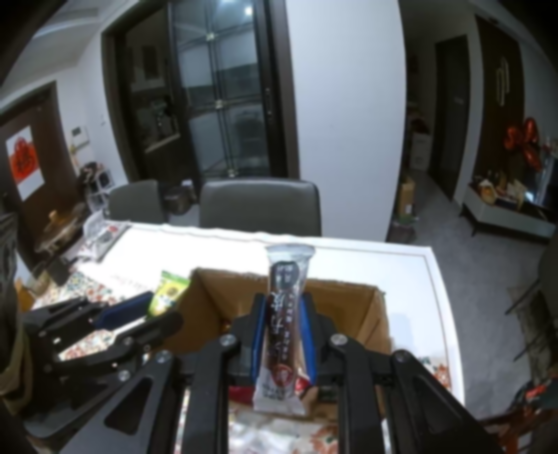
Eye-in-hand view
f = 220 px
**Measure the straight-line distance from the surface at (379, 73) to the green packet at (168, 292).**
47.9 in

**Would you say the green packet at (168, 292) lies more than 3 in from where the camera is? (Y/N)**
Y

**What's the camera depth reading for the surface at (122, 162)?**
57.0 in

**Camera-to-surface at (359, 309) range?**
9.8 in

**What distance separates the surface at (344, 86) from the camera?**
33.6 in

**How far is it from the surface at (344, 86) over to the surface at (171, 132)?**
106.7 in

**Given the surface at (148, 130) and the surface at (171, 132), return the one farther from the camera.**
the surface at (171, 132)

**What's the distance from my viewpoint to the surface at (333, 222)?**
55.4 in

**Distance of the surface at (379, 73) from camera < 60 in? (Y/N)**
Y

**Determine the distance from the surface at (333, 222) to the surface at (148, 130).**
99.9 in

